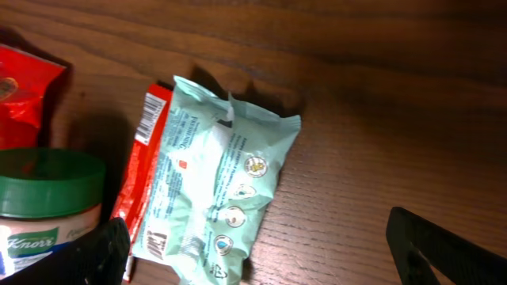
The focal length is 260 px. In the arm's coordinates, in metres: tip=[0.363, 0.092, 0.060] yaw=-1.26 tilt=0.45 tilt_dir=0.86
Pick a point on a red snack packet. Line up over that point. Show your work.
Red snack packet: at (28, 72)
Going straight down, the gripper lands at: (276, 195)
Offset right in the image ≈ -0.185 m
Offset up in the image ≈ 0.081 m
Image right, in the arm's axes = (cos(yaw), sin(yaw)) = (cos(-1.26), sin(-1.26)) = (0.306, -0.952)
Image up, in the arm's axes = (-sin(yaw), cos(yaw)) = (0.952, 0.306)
Move = offset right · image right + offset up · image up = -0.185 · (0.306, -0.952) + 0.081 · (0.952, 0.306) = (0.021, 0.201) m
Goal = tip + move = (0.363, 0.092) + (0.021, 0.201) = (0.384, 0.293) m
Length of the move = √(0.021² + 0.201²) = 0.202 m
Lined up before moving (within 0.02 m)? 0.202 ≥ 0.02, so no
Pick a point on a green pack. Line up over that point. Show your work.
Green pack: at (227, 139)
Going straight down, the gripper lands at: (276, 195)
Offset right in the image ≈ -0.025 m
Offset up in the image ≈ 0.033 m
Image right, in the arm's axes = (cos(yaw), sin(yaw)) = (cos(-1.26), sin(-1.26)) = (0.306, -0.952)
Image up, in the arm's axes = (-sin(yaw), cos(yaw)) = (0.952, 0.306)
Move = offset right · image right + offset up · image up = -0.025 · (0.306, -0.952) + 0.033 · (0.952, 0.306) = (0.024, 0.034) m
Goal = tip + move = (0.363, 0.092) + (0.024, 0.034) = (0.387, 0.126) m
Length of the move = √(0.024² + 0.034²) = 0.042 m
Lined up before moving (within 0.02 m)? 0.042 ≥ 0.02, so no
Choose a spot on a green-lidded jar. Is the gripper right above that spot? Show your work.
Green-lidded jar: at (51, 178)
Going straight down, the gripper lands at: (276, 195)
Offset right in the image ≈ -0.129 m
Offset up in the image ≈ 0.009 m
Image right, in the arm's axes = (cos(yaw), sin(yaw)) = (cos(-1.26), sin(-1.26)) = (0.306, -0.952)
Image up, in the arm's axes = (-sin(yaw), cos(yaw)) = (0.952, 0.306)
Move = offset right · image right + offset up · image up = -0.129 · (0.306, -0.952) + 0.009 · (0.952, 0.306) = (-0.031, 0.126) m
Goal = tip + move = (0.363, 0.092) + (-0.031, 0.126) = (0.332, 0.218) m
Length of the move = √((-0.031)² + 0.126²) = 0.130 m
Lined up (within 0.02 m)? 0.130 ≥ 0.02, so no
